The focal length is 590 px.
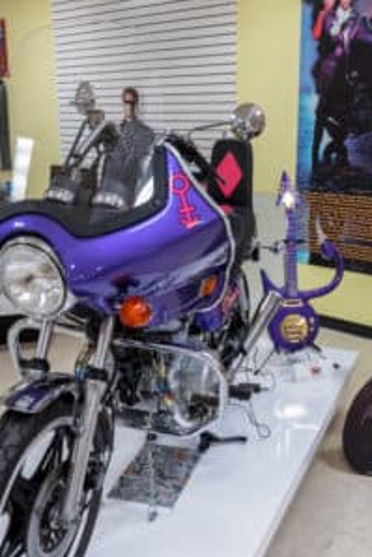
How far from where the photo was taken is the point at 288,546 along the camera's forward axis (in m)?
2.24

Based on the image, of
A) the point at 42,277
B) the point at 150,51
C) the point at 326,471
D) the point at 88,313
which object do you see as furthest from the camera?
the point at 150,51

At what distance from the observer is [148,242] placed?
1.51m

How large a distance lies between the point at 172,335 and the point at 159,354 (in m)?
0.09

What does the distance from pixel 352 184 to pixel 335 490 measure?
248 cm

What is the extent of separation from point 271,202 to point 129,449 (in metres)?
1.42

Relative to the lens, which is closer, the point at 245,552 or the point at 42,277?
the point at 42,277

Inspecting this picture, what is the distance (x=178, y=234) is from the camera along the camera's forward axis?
5.15 ft

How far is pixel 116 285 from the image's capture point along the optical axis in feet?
5.02

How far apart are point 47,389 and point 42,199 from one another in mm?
520

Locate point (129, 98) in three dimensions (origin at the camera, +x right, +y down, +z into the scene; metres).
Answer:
(-0.19, -0.63, 2.04)

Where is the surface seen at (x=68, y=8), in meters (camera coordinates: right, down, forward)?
(-1.20, -2.79, 6.10)

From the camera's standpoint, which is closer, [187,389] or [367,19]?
[187,389]

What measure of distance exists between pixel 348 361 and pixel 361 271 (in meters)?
1.43

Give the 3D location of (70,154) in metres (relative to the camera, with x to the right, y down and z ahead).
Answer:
(-0.36, -0.39, 1.87)

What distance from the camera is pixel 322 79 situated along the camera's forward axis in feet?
14.2

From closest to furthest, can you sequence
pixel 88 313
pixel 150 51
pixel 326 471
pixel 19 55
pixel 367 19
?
pixel 88 313
pixel 19 55
pixel 326 471
pixel 367 19
pixel 150 51

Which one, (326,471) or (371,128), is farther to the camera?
(371,128)

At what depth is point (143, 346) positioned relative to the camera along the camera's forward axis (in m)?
1.87

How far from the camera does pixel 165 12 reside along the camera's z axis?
5245 millimetres

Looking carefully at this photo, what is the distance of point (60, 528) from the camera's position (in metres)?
1.62

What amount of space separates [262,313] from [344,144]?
238 centimetres

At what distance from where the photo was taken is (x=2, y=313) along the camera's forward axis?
4.30 meters
